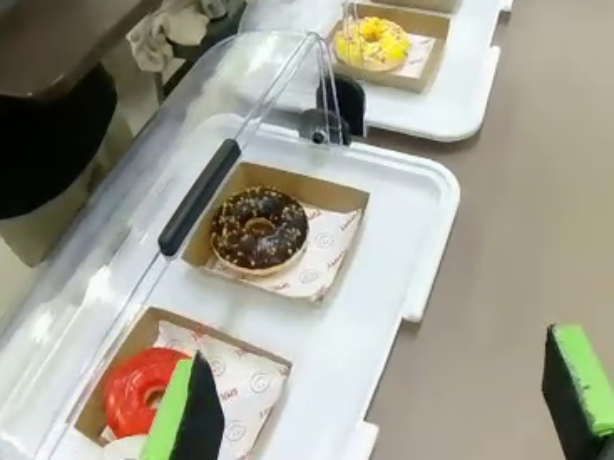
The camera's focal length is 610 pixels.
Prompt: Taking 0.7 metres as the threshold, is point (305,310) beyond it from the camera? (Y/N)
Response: N

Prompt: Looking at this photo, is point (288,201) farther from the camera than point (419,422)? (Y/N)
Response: Y

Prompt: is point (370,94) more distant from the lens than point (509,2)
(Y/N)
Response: N

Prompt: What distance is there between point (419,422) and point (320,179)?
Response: 0.247 metres

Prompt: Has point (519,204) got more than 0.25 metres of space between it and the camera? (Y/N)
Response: Y

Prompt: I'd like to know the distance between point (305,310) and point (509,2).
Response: 0.581 metres

